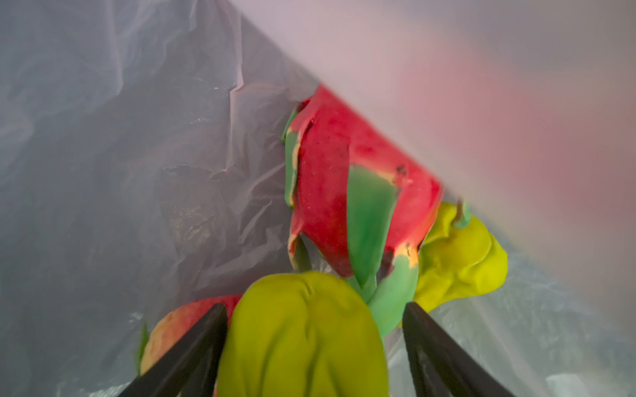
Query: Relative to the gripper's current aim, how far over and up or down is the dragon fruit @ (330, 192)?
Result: right 0.3 inches / up 1.6 inches
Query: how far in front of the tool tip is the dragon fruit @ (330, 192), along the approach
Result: approx. 1.3 inches
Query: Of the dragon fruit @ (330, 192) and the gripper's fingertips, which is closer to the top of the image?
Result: the dragon fruit @ (330, 192)
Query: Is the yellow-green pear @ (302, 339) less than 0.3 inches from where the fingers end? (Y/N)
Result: N
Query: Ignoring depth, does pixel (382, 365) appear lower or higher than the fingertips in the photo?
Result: lower
